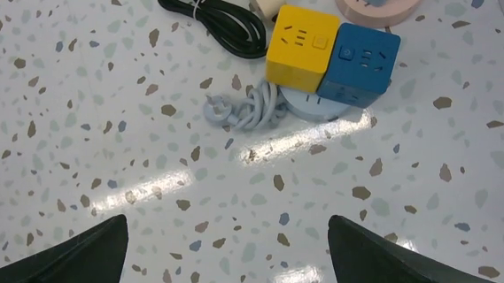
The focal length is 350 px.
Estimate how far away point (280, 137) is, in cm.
43.4
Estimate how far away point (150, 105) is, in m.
0.472
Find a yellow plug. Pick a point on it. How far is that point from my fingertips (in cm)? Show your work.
Where the fingertips would meet: at (226, 224), depth: about 14.9 cm
Yellow plug: at (303, 42), depth: about 33.1 cm
Ahead = object depth - fingertip depth = 33.1 - 14.9 = 18.2 cm
Right of the fingertips: about 7.1 cm
Down from the fingertips: about -15.2 cm
Distance = sqrt(ahead^2 + right^2 + down^2) = sqrt(18.2^2 + 7.1^2 + (-15.2)^2) = 24.8 cm
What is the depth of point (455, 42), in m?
0.391
